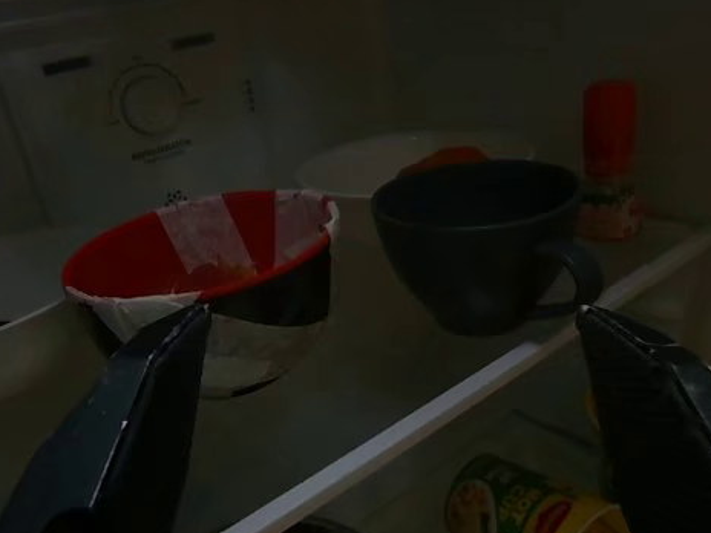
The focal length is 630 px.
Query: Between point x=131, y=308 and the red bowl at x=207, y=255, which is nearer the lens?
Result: The closer one is point x=131, y=308.
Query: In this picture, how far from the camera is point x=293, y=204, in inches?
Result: Roughly 12.8 in from the viewpoint.
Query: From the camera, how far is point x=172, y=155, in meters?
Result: Somewhere near 0.460 m.
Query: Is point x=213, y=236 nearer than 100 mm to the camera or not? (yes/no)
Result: No
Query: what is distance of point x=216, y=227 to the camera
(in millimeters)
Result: Estimated at 334 mm.
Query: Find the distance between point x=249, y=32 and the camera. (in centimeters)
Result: It's 48.3 cm away.
